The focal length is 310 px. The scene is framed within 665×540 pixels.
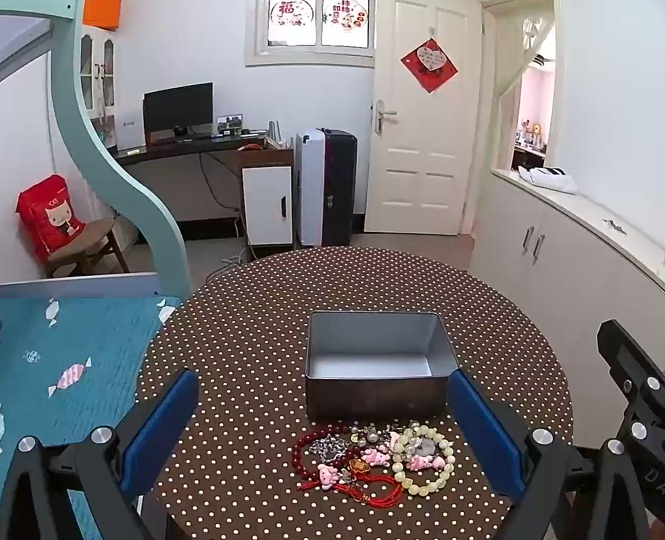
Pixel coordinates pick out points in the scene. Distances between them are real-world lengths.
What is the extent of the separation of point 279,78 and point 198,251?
137.8cm

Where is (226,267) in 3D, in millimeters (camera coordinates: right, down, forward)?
(-691, -21, 1931)

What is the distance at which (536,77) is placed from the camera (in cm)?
315.9

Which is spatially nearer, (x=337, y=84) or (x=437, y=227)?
(x=337, y=84)

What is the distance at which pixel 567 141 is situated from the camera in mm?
1180

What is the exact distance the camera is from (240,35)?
161.9 centimetres

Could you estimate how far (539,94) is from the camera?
3282 mm

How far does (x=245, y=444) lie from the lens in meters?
0.253

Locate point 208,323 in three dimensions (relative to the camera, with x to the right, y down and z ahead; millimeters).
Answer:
(-173, 74, 403)

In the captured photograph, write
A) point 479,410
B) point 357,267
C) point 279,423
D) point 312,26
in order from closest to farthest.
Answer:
point 479,410 → point 279,423 → point 357,267 → point 312,26

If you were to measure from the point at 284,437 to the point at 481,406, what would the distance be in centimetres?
24.0

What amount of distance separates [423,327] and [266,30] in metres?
2.358

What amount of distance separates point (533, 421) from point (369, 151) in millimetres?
2176

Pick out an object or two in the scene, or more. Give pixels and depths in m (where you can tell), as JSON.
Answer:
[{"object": "dark red bead bracelet", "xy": [307, 451]}, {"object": "empty grey metal box", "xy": [375, 363], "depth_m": 0.354}, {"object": "teal cover", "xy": [46, 363]}, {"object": "round polka-dot table", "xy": [247, 343], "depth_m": 0.376}, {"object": "pale bead bracelet", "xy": [428, 458]}]

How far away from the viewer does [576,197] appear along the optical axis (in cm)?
107.6

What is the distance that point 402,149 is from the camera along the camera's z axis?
83.24 inches

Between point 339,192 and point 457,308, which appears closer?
point 457,308

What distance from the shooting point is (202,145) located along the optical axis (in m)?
1.575
